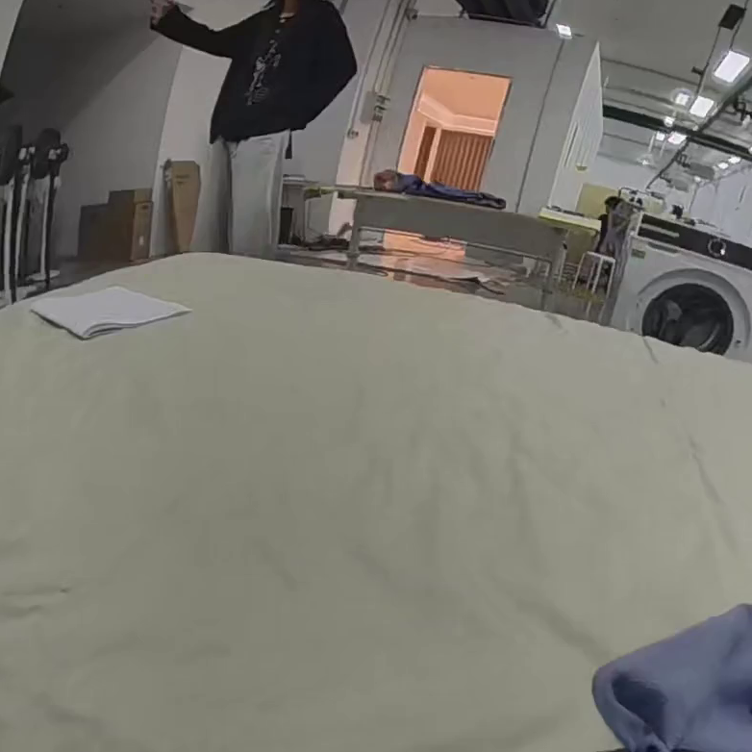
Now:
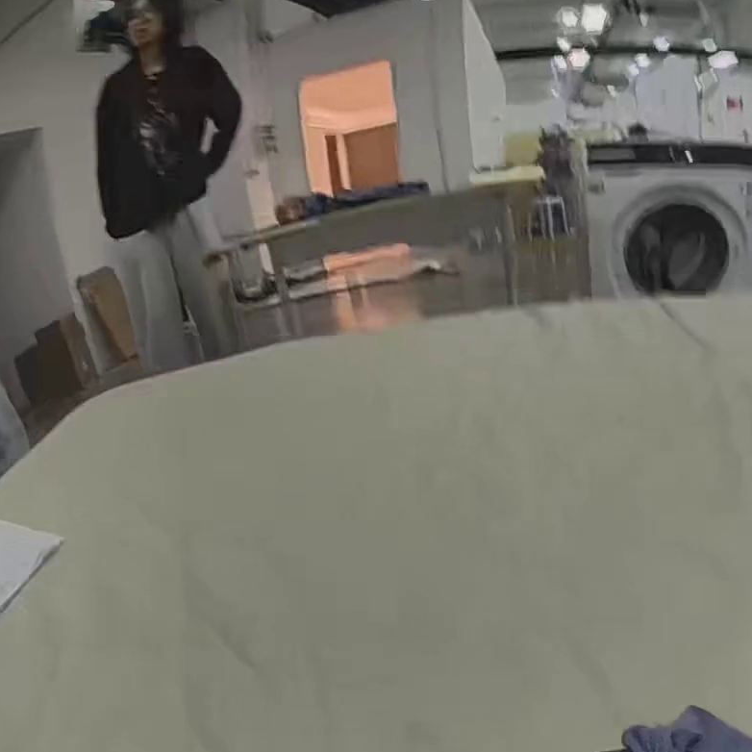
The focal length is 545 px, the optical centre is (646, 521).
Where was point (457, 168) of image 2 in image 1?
[532, 198]
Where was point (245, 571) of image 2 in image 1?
[335, 360]
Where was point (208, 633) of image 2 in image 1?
[305, 374]
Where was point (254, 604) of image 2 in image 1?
[339, 372]
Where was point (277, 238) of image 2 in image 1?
[366, 198]
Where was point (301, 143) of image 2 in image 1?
[405, 124]
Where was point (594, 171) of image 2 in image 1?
[641, 239]
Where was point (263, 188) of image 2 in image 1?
[358, 151]
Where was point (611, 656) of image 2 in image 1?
[531, 441]
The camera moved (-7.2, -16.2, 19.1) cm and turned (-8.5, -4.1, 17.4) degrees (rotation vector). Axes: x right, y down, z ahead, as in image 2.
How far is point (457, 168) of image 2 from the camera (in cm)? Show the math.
In image 1: (532, 198)
Lens distortion: too large to triangulate
Depth by eye: about 499.7 cm
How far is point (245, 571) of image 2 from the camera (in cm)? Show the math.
In image 1: (335, 360)
Lens distortion: too large to triangulate
Depth by eye: about 27.2 cm
